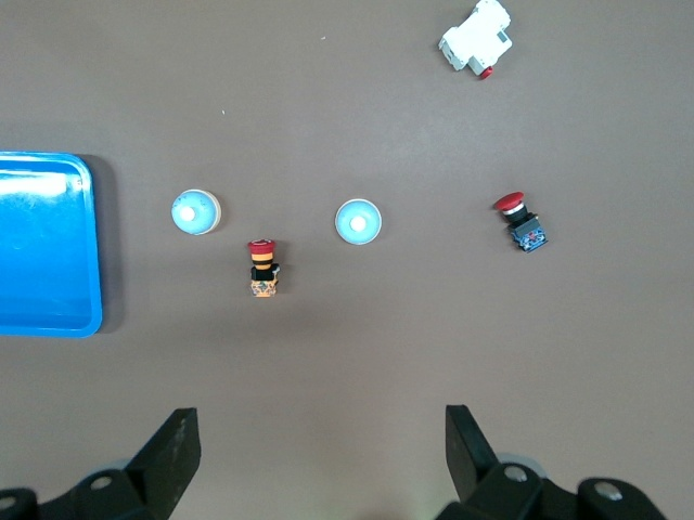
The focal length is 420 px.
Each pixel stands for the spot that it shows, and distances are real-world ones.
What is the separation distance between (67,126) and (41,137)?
4.2 centimetres

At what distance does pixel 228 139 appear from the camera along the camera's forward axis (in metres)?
0.581

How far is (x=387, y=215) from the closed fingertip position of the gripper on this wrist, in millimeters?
452

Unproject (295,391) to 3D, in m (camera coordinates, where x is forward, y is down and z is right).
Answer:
(0.646, 0.200, -0.083)

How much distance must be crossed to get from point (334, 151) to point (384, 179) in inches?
3.12

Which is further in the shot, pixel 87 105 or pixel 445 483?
pixel 445 483

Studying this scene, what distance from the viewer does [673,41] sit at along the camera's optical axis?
53.9cm

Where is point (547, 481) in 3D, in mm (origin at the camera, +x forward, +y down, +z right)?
(105, 56, 50)

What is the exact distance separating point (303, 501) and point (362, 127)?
0.592 metres

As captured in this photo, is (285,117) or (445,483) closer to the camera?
(285,117)

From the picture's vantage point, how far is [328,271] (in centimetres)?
61.0

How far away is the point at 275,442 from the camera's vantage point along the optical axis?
663 millimetres

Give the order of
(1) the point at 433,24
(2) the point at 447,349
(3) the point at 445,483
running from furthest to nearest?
1. (3) the point at 445,483
2. (2) the point at 447,349
3. (1) the point at 433,24

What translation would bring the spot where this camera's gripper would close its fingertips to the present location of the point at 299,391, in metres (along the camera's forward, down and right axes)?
(0.482, 0.141, -0.066)

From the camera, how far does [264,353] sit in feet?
2.088

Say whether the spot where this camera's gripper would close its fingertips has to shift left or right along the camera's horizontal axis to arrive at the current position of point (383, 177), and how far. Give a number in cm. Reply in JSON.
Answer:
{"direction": "right", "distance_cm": 5.8}

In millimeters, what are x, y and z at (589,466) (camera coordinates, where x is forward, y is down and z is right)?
(652, 321, 376)

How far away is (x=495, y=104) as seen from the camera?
56.1 centimetres

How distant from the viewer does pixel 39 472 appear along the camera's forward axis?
688 millimetres

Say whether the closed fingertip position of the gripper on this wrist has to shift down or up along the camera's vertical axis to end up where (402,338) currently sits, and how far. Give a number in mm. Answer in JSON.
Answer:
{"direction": "down", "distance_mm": 55}

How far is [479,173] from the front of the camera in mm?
579

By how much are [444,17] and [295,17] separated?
0.195 metres

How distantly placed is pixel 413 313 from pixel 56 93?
0.590 meters

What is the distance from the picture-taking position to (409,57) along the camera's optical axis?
55.4 cm

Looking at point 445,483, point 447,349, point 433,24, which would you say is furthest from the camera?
point 445,483

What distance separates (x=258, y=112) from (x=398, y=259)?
282 mm
